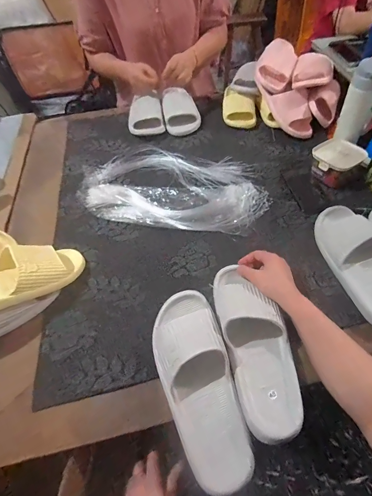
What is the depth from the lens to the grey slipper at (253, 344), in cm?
46.6
